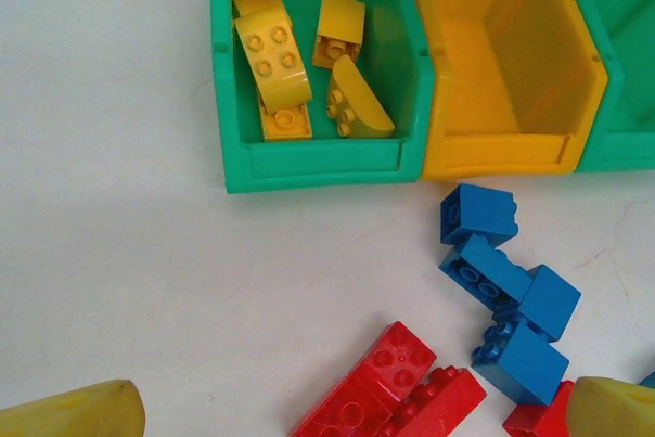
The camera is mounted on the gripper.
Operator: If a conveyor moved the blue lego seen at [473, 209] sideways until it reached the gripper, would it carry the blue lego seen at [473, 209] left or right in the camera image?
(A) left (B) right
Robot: (A)
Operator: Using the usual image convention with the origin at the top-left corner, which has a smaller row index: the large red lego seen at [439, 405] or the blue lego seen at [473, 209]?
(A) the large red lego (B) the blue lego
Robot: (B)
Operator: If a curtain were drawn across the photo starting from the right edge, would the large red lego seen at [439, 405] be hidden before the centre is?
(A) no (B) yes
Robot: (B)
